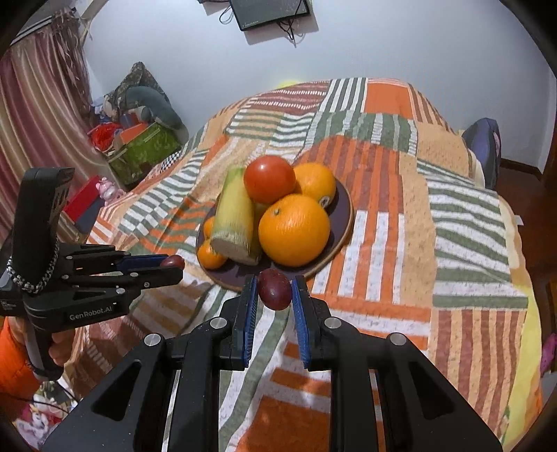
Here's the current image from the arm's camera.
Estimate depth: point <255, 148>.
Roughly 41.5 centimeters from the viewpoint.

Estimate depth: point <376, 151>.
Roughly 30.9 centimeters from the viewpoint.

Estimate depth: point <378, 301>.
Roughly 15.3 centimeters from the viewpoint.

